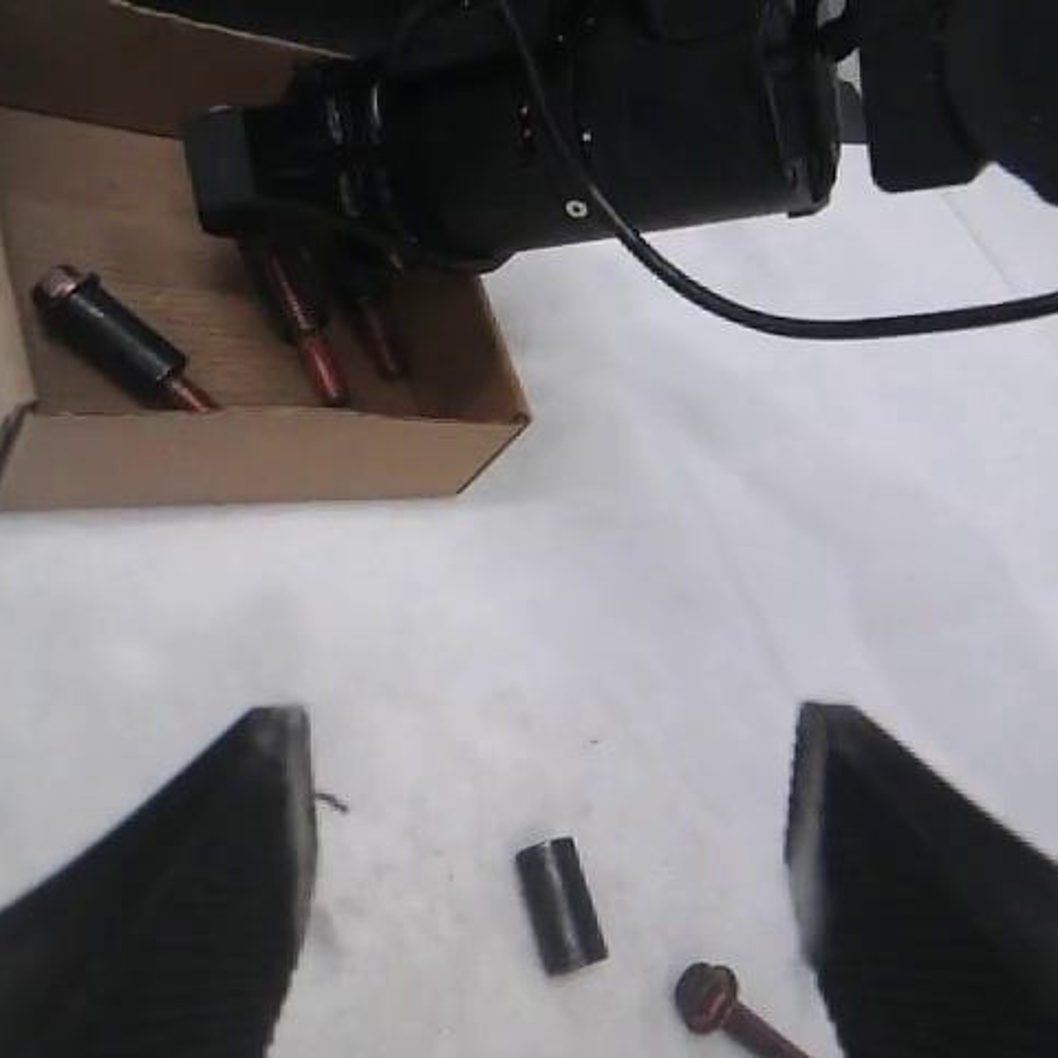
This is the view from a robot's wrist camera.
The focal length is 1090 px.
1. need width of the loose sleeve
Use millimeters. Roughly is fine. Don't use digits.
Eighteen millimetres
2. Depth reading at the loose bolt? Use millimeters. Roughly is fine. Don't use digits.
Three hundred five millimetres
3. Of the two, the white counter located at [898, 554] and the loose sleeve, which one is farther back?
The white counter
